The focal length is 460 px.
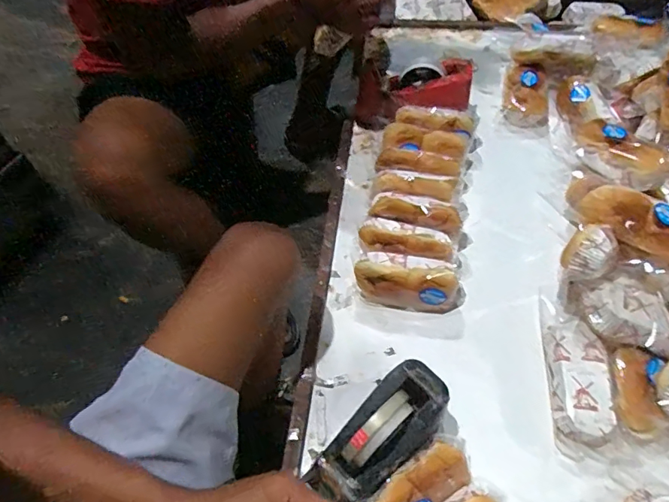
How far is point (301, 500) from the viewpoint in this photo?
1.118ft

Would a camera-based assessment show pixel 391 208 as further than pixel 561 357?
Yes

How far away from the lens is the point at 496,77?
0.89 metres

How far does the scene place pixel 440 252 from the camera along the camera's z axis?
0.65m

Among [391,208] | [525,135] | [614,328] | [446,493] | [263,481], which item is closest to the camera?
[263,481]

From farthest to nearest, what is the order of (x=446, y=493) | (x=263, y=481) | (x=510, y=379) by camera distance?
(x=510, y=379) > (x=446, y=493) > (x=263, y=481)

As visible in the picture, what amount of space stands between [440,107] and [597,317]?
0.41 meters

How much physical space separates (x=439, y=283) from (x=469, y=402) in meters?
0.16

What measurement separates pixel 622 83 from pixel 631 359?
0.48 meters

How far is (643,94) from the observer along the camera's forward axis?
0.72m

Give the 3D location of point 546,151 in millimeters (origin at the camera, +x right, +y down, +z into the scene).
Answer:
(369, -173, 796)

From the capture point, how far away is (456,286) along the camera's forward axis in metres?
0.62

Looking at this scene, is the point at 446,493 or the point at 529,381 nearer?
the point at 446,493

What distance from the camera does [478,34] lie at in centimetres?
96.9

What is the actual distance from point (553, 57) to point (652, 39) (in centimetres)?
19.6

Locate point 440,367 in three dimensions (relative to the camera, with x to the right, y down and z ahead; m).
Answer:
(0.144, 0.159, 0.622)

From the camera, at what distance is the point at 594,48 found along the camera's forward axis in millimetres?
804

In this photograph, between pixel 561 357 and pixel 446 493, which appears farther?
pixel 561 357

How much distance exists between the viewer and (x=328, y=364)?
0.62 meters

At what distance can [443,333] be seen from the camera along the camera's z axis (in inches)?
25.34

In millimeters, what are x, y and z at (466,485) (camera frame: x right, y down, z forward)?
(145, 257, 502)

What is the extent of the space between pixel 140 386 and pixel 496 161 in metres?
0.66

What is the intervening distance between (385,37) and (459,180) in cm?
47.4
